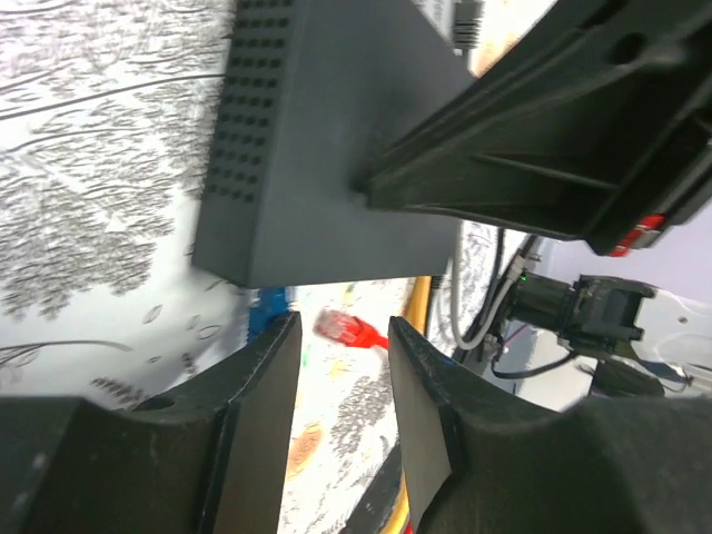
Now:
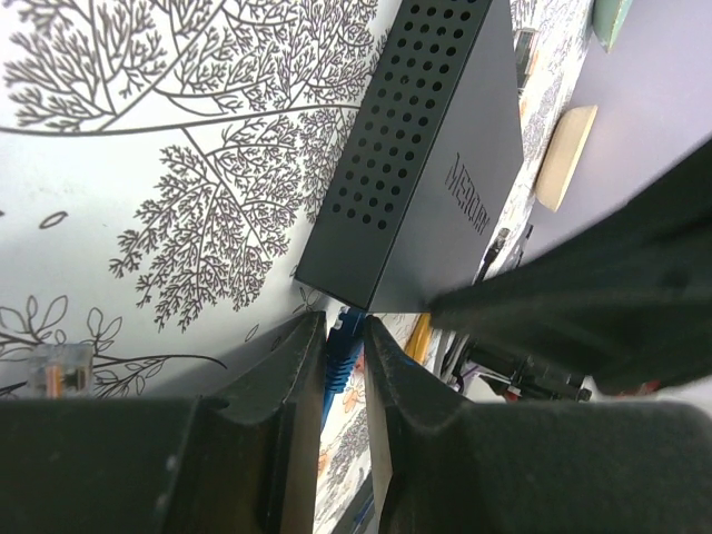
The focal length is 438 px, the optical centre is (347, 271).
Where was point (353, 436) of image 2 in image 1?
[355, 405]
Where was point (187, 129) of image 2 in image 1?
out of view
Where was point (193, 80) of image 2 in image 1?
out of view
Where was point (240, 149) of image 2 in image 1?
[58, 139]
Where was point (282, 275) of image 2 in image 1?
[175, 255]
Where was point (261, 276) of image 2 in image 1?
[145, 258]
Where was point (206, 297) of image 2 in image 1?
[73, 285]
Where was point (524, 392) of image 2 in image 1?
[574, 342]
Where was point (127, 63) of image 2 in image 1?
out of view
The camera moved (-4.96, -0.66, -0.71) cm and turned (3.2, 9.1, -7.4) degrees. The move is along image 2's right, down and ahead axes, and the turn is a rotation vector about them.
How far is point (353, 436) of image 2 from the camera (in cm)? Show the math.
In image 1: (355, 405)
Lens distortion: small
Without the rotation = (355, 405) rotated by (-3.2, -9.1, 7.4) degrees = (265, 430)
Disparity in x = 265 − 353 = -88 px
Pixels from centre = 265 − 347 = -82 px
Depth = (focal length × move right − pixels from centre × move ahead) ÷ disparity = (438 × (-4.96) − (-82) × (-0.71)) ÷ (-88) = (-2172.48 − 58.22) ÷ (-88) = -2230.7 ÷ (-88) = 25.3 cm
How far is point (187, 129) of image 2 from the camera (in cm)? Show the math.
In image 1: out of view, so can't triangulate
Depth by eye ≈ 7.7 cm
